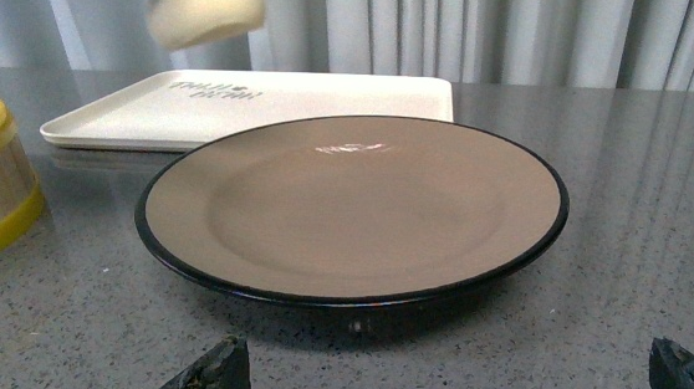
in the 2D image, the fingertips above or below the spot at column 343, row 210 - Below
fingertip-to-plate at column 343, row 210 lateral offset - Left: 4.3cm
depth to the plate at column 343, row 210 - 30.9cm
